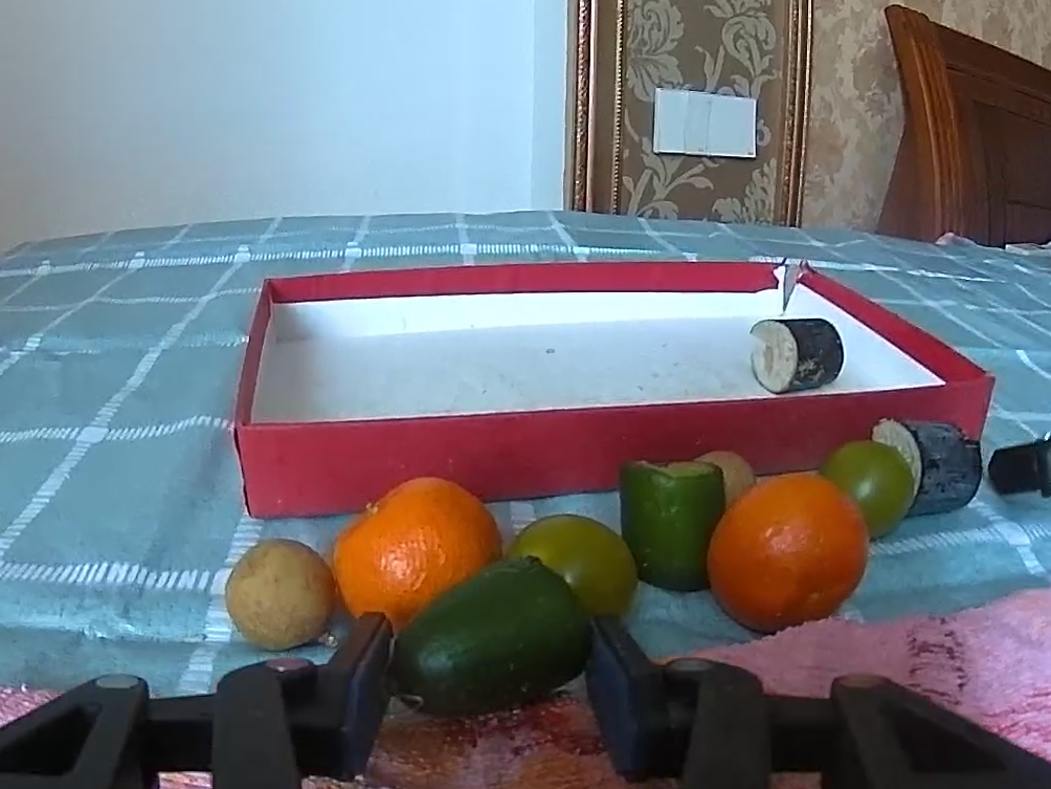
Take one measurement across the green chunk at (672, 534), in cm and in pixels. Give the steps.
Actual size ≈ 3.6 cm
Edge pixels: (672, 463), (672, 591)
Apparent size = 591 − 463 = 128 px
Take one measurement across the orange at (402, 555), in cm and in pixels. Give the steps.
Actual size ≈ 4.2 cm
Edge pixels: (342, 601), (478, 499)
Apparent size = √((478 − 342)² + (601 − 499)²) = 170 px
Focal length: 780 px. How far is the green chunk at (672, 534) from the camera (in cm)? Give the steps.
Depth = focal length × actual size ÷ apparent size = 780 × 3.6 ÷ 128 = 21.9 cm
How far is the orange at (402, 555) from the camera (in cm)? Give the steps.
Depth = focal length × actual size ÷ apparent size = 780 × 4.2 ÷ 170 = 19.3 cm
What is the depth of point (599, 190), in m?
0.974
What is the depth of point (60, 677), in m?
0.175
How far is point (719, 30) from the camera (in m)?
0.944
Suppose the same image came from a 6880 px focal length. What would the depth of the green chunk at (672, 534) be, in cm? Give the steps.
Depth = focal length × actual size ÷ apparent size = 6880 × 3.6 ÷ 128 = 193.5 cm
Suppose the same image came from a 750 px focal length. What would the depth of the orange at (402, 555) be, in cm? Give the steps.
Depth = focal length × actual size ÷ apparent size = 750 × 4.2 ÷ 170 = 18.5 cm
